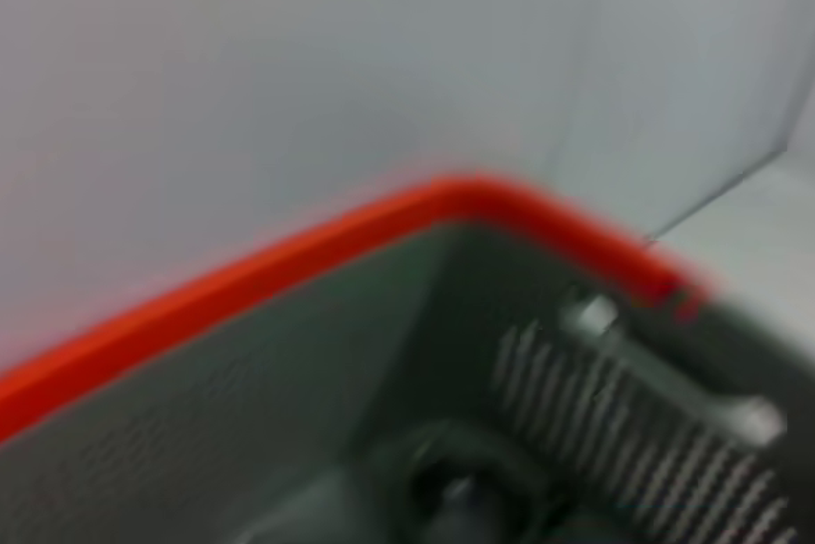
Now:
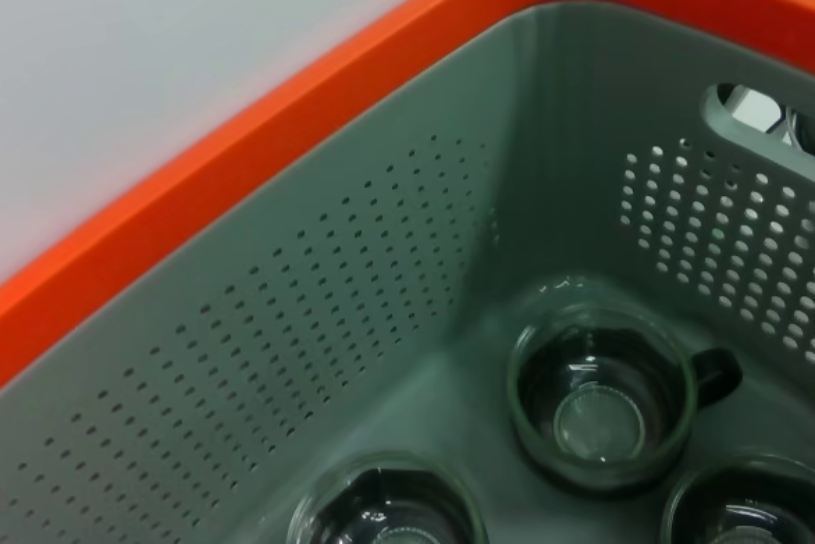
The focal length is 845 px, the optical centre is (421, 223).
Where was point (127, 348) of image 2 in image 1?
[112, 426]
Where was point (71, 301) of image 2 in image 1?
[97, 379]
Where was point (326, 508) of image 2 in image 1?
out of view
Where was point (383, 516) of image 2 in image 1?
out of view
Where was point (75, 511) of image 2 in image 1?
out of view
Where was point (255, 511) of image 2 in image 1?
out of view
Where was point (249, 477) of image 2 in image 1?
out of view
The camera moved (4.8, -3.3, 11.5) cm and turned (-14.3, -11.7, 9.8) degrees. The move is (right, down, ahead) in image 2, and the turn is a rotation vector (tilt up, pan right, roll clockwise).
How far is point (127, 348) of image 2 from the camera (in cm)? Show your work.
Match in image 1: (112, 426)
Lens distortion: small
Corrected for the turn = (112, 426) rotated by (14.3, 11.7, -9.8) degrees = (321, 239)
Parallax in x = 321 - 127 = 194 px
Pixels from centre = 321 - 421 = -100 px
Depth = (focal length · move right - pixels from centre · move ahead) / parallax = (845 · 4.8 - (-100) · 11.5) / 194 = (4056 - (-1150)) / 194 = 5206 / 194 = 26.8 cm
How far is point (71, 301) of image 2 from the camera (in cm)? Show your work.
Match in image 1: (97, 379)
Lens distortion: small
Corrected for the turn = (97, 379) rotated by (14.3, 11.7, -9.8) degrees = (299, 199)
Parallax in x = 299 - 71 = 228 px
Pixels from centre = 299 - 421 = -122 px
Depth = (focal length · move right - pixels from centre · move ahead) / parallax = (845 · 4.8 - (-122) · 11.5) / 228 = (4056 - (-1403)) / 228 = 5459 / 228 = 23.9 cm
